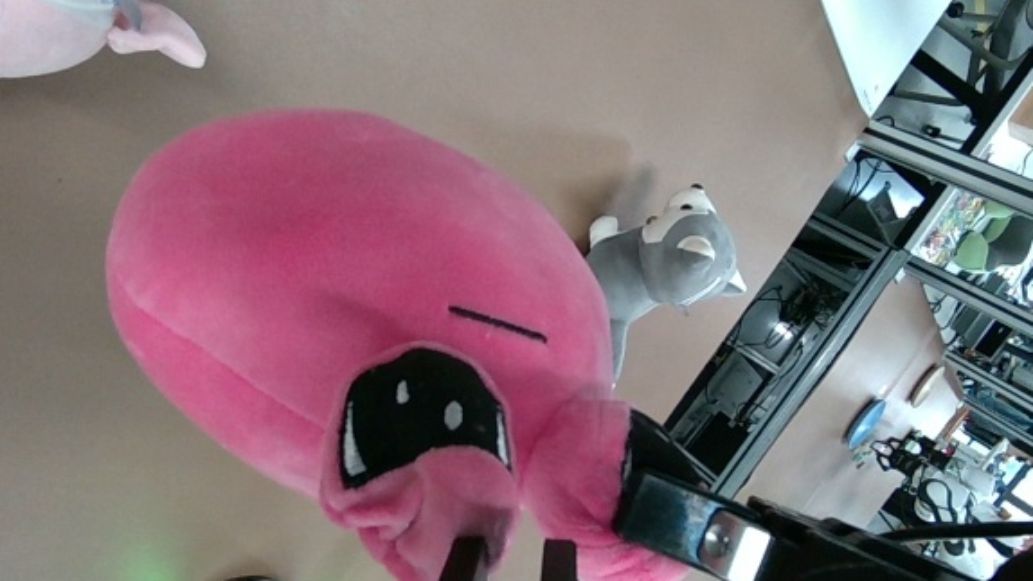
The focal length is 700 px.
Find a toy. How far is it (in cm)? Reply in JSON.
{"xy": [319, 281], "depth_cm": 18.0}
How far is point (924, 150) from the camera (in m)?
1.072
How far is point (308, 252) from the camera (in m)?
0.180
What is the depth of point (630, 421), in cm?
23.3
